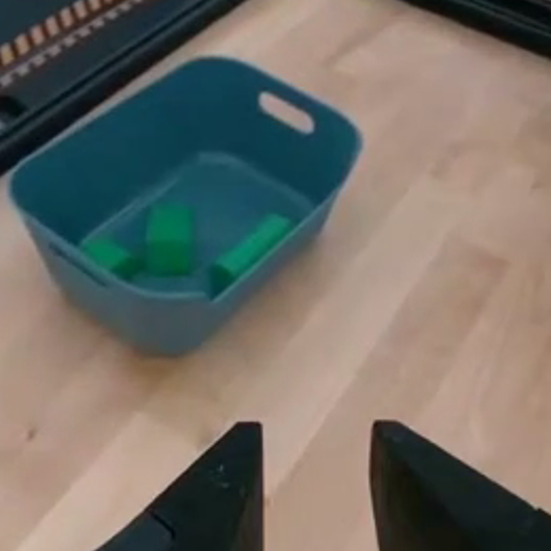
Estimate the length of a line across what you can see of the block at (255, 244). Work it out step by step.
Actual size: about 6.8 cm
Endpoints: (211, 285), (285, 218)
Size in pixels = sqrt((285 - 211)^2 + (285 - 218)^2) = 100 px
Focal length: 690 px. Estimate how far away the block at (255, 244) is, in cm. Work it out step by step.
Distance = focal length * actual size / size in pixels = 690 * 6.8 / 100 = 46.9 cm
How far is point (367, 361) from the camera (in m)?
0.43
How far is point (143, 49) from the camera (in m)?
0.59
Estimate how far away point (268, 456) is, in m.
0.39
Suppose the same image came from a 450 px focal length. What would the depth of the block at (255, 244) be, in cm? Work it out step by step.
Distance = focal length * actual size / size in pixels = 450 * 6.8 / 100 = 30.6 cm
